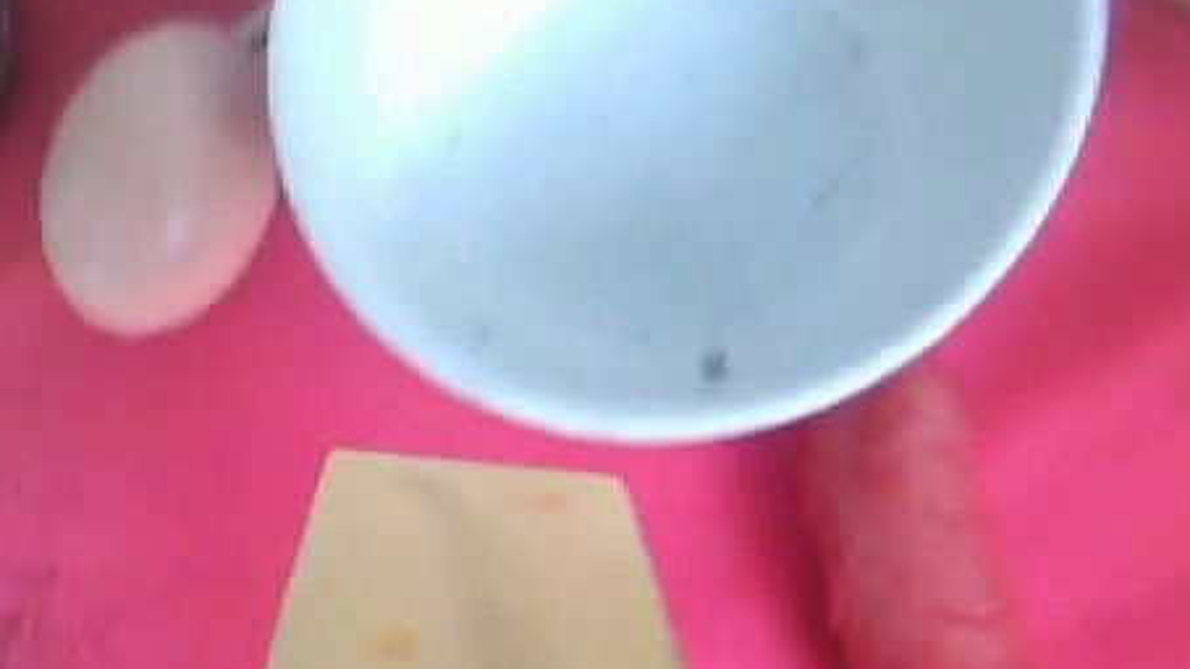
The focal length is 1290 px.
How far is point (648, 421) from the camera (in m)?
0.193
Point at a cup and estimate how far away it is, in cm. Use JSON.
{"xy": [667, 132], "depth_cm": 25.0}
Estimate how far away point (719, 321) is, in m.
0.240
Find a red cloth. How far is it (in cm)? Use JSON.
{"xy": [103, 497], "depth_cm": 26.0}
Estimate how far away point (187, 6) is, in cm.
27.9
